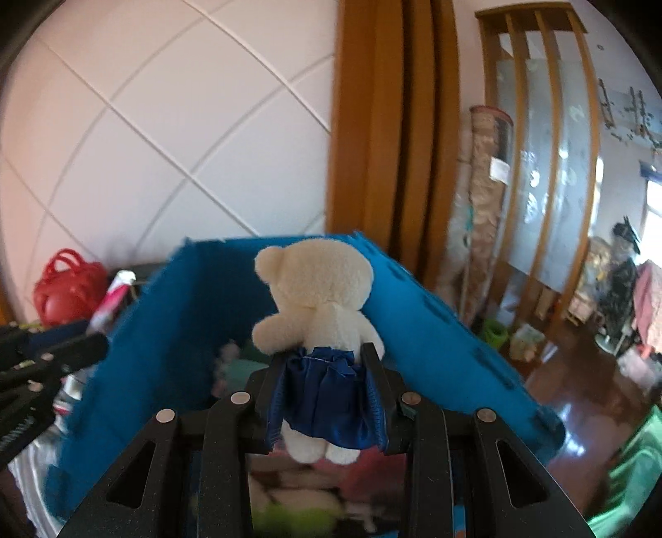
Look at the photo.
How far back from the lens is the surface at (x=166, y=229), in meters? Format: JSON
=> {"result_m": 0.680}
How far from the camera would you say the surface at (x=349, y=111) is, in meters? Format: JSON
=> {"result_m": 0.628}
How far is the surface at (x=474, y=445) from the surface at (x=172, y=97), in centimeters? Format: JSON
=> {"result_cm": 90.3}
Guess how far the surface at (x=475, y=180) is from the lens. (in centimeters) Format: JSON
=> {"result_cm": 87.1}
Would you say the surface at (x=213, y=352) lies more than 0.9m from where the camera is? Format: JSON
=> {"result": false}
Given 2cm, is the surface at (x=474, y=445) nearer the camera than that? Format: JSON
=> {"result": false}
